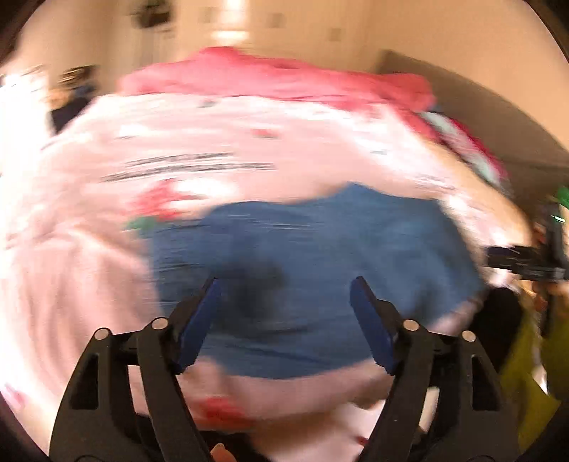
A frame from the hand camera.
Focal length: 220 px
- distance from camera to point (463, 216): 36cm
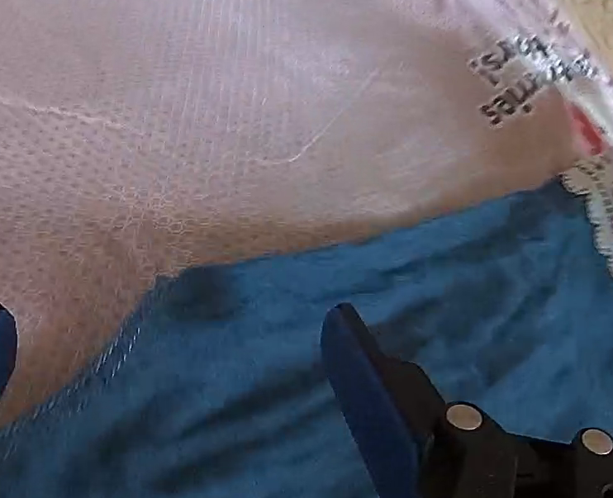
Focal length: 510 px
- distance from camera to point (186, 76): 22cm
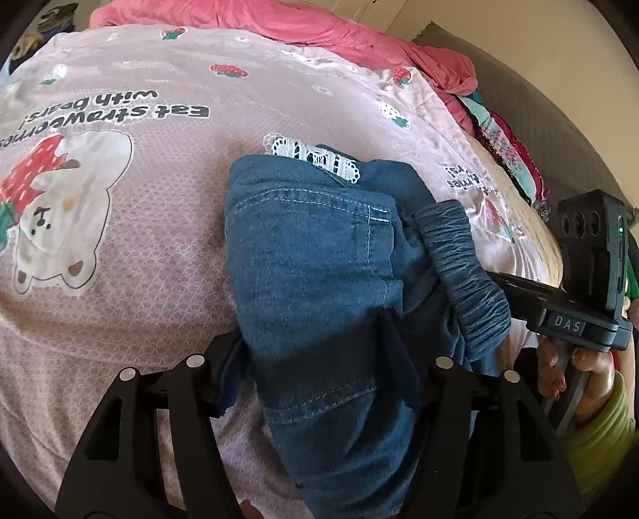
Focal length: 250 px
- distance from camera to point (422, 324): 11cm
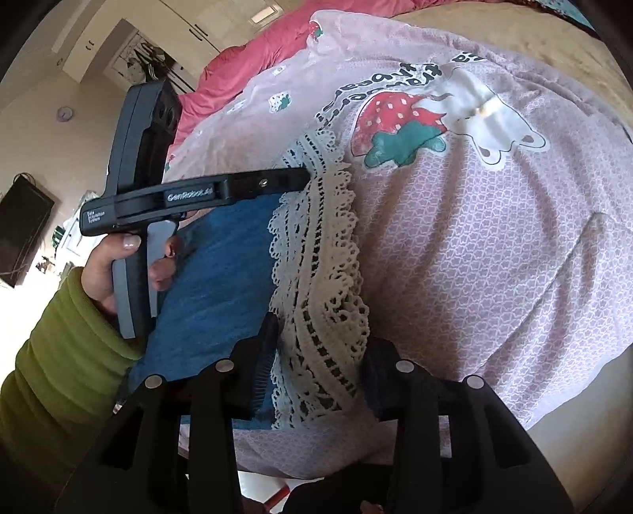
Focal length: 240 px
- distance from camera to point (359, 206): 13cm
